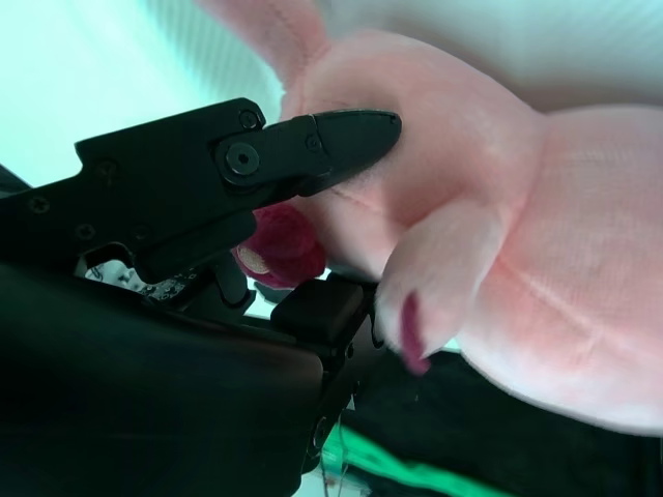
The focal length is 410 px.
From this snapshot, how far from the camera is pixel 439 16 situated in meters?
0.141

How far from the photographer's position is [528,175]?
0.374ft

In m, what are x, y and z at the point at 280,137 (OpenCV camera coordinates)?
(-0.012, -0.025, 0.089)

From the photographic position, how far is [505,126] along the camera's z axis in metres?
0.114

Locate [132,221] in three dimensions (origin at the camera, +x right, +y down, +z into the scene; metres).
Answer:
(-0.036, -0.005, 0.072)

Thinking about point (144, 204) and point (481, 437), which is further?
point (481, 437)

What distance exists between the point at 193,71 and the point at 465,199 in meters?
0.156

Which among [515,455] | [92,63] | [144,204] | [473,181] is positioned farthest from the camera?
[515,455]

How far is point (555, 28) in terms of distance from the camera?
13.1cm

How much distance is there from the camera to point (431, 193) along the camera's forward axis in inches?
4.53

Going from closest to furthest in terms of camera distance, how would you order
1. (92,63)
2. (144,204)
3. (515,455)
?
(144,204), (92,63), (515,455)

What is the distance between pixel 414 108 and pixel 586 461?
0.615 metres

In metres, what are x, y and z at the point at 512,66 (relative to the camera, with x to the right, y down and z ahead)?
(0.064, -0.067, 0.147)

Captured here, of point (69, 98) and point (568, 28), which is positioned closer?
point (568, 28)

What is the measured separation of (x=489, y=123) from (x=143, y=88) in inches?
7.52

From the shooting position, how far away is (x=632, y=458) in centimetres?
51.5

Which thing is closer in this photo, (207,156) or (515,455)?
(207,156)

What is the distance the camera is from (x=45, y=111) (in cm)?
27.3

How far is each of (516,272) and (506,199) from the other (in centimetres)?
2.0

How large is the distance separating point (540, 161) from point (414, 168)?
0.036 metres

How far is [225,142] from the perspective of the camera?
8.2 centimetres

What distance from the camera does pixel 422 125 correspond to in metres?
0.113
